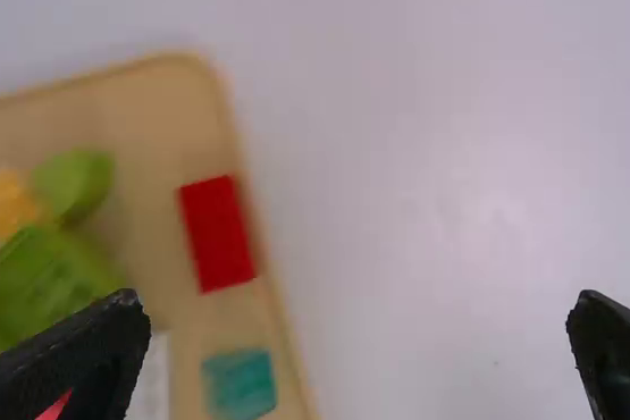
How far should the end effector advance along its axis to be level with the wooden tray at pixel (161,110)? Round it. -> About 20 centimetres
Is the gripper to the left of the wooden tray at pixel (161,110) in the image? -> No
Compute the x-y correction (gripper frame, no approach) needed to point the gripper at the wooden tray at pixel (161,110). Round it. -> 12 centimetres to the left and 3 centimetres down
